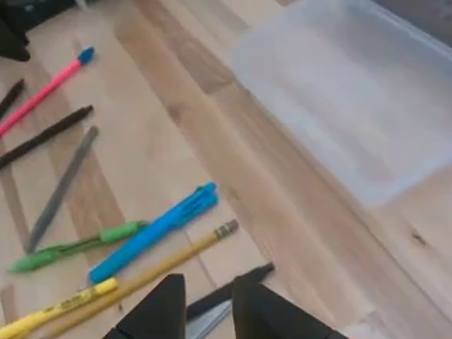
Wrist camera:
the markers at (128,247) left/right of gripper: left
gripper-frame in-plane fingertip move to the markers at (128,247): left 4.4 centimeters, then down 9.7 centimeters
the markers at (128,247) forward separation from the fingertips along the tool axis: 23.9 centimeters
